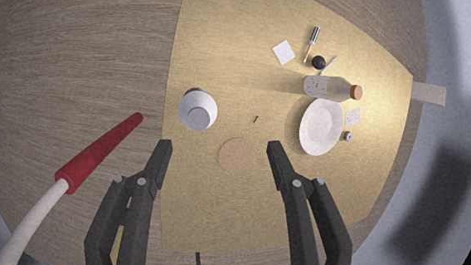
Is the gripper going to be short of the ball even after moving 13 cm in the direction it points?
yes
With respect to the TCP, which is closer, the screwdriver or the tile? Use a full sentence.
When the screwdriver and the tile are compared by distance to the fingertips, the closer is the tile.
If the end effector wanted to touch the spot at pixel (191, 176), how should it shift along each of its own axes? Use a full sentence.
Reaching the spot at pixel (191, 176) means the fingers travel 7.8 cm to the left, 28.2 cm down and 20.8 cm forward.
